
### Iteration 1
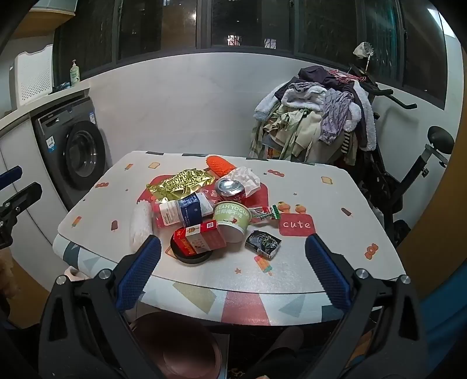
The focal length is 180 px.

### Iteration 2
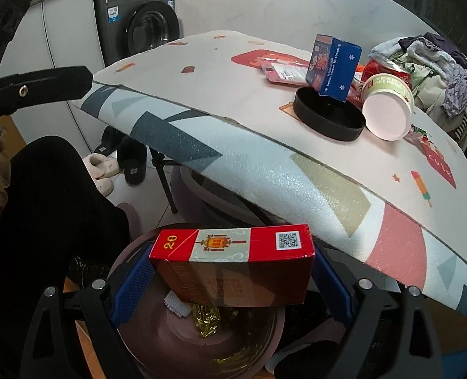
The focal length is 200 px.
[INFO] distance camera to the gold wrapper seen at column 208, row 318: 38.3 cm
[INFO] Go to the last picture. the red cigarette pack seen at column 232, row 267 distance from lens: 9.1 cm
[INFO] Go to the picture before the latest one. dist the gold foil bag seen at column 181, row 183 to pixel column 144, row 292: 23.5 cm
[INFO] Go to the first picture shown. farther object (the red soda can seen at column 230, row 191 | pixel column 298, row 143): pixel column 298, row 143
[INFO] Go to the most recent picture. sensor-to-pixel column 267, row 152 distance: 17.0 cm
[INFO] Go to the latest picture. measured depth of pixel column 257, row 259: 8.7 cm
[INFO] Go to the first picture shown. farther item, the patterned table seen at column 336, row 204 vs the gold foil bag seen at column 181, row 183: the patterned table
